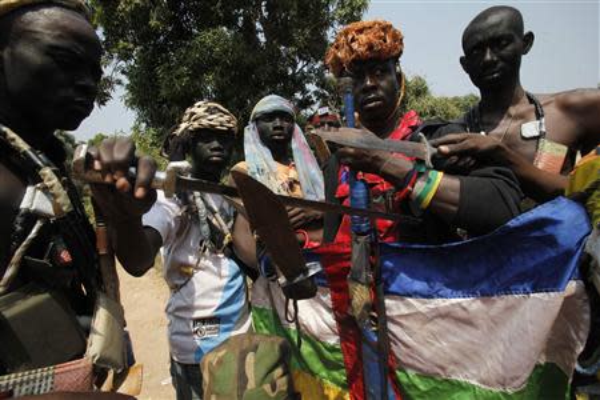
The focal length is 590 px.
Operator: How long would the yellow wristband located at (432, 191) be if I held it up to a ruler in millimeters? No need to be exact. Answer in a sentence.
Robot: It's 81 millimeters long.
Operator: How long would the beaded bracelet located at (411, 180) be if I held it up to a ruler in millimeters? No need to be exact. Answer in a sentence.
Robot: It's 91 millimeters long.
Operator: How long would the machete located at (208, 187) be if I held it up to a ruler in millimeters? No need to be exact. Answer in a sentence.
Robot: It's 575 millimeters long.
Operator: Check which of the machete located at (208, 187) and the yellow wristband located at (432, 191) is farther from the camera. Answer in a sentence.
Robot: My answer is the yellow wristband.
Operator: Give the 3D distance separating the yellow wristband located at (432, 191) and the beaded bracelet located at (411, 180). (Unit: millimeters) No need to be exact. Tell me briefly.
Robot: approx 49 millimeters
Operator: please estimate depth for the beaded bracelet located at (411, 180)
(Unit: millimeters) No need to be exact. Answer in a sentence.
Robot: The camera is 1180 millimeters from the beaded bracelet located at (411, 180).
